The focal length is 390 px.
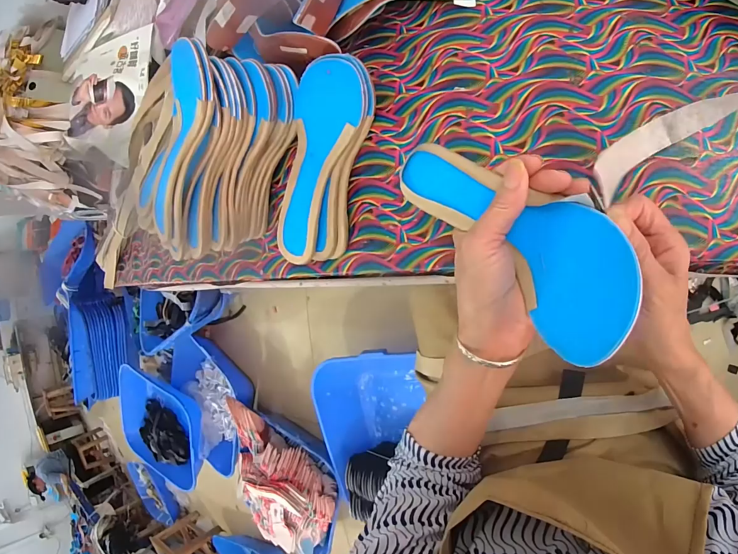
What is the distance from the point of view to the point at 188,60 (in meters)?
0.31

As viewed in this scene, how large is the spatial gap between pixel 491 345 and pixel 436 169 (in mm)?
139

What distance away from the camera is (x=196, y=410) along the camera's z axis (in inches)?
57.56

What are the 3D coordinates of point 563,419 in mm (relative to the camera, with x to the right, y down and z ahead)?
(203, 154, 356)

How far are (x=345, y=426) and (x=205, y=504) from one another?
1.57 m

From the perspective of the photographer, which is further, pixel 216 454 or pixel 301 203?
pixel 216 454

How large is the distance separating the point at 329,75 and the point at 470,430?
1.200 feet

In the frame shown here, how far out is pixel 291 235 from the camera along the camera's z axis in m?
0.41

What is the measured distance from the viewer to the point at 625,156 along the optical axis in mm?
250

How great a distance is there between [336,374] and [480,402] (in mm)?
925

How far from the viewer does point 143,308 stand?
55.77 inches

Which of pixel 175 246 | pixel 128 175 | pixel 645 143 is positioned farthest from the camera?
pixel 128 175

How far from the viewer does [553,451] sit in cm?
32.9

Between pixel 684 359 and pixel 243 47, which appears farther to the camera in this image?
pixel 243 47

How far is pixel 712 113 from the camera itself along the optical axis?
21.3cm

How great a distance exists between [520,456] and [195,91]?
496 millimetres

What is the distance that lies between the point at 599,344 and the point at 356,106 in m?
0.31

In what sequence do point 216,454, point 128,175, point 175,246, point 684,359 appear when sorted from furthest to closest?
1. point 216,454
2. point 128,175
3. point 175,246
4. point 684,359

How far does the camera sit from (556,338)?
21.1 centimetres

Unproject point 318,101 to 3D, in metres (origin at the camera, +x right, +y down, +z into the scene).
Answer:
(-0.059, -0.181, 0.374)

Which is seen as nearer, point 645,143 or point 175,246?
point 645,143

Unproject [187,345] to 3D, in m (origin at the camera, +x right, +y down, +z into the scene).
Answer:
(-0.785, 0.276, 1.507)

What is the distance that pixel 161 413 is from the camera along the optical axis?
1.59 meters
